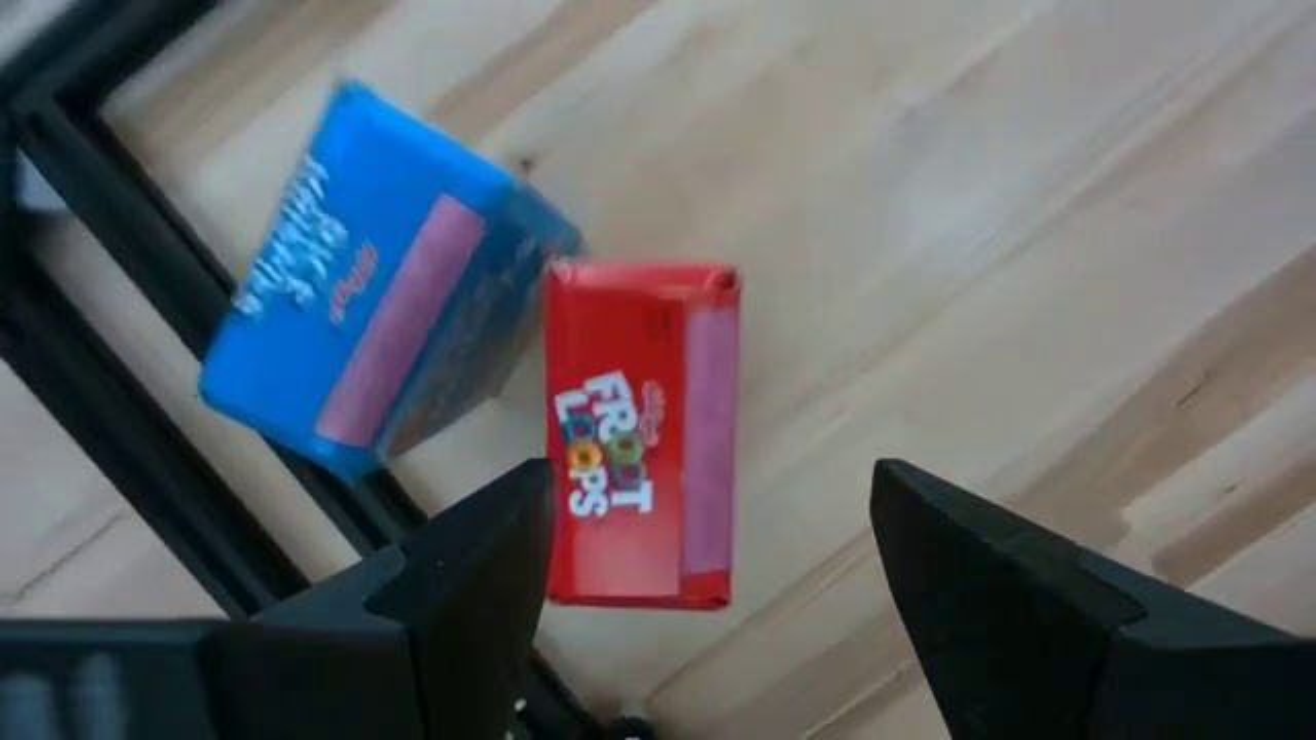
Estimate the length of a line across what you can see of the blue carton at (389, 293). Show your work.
True span ≈ 7.1 cm
Opposite edges: (300, 454), (470, 149)
Apparent span = √((470 - 300)² + (454 - 149)²) = 349 px
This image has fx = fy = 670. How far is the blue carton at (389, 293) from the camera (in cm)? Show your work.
Depth = focal length × true span / apparent span = 670 × 7.1 / 349 = 13.6 cm
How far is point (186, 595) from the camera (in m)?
0.27
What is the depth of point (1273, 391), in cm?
26.5
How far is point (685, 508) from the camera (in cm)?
13.7
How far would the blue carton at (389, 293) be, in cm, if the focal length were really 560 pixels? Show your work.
Depth = focal length × true span / apparent span = 560 × 7.1 / 349 = 11.4 cm
